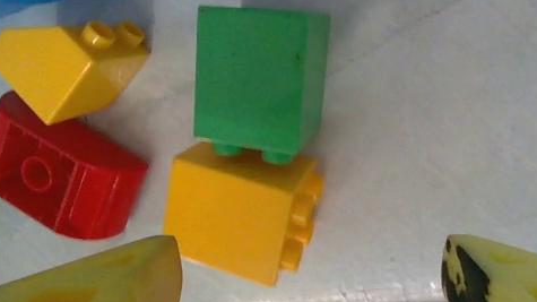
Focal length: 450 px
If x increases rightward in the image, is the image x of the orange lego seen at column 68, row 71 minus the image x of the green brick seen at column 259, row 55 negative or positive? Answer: Negative
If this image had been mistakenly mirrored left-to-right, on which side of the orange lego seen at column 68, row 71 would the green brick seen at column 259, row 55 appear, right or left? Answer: Left
